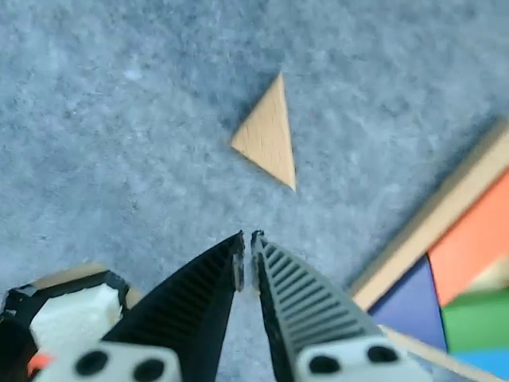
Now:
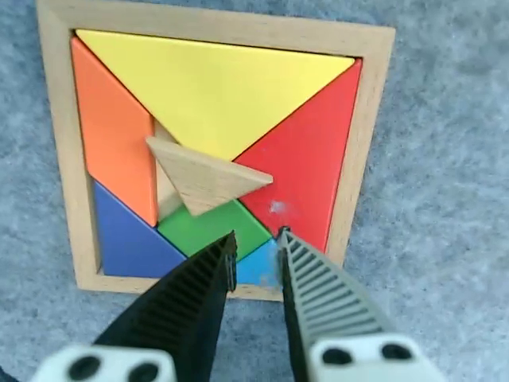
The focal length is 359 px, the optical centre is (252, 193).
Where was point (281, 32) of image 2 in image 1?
out of view
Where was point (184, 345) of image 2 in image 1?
on the gripper
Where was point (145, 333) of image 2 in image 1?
on the gripper
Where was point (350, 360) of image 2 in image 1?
on the gripper
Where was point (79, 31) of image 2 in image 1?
out of view
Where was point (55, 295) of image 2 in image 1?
hidden
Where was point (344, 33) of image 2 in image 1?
out of view
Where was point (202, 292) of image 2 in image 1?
on the gripper
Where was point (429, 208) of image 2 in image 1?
out of view
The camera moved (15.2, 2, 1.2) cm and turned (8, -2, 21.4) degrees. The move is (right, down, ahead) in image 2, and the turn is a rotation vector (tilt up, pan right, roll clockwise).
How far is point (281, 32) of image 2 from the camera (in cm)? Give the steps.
In image 1: out of view, so can't triangulate
Depth by eye: about 12.8 cm
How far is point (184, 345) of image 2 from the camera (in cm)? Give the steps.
In image 1: it moves with the camera, so can't triangulate
Depth by eye: about 8.2 cm
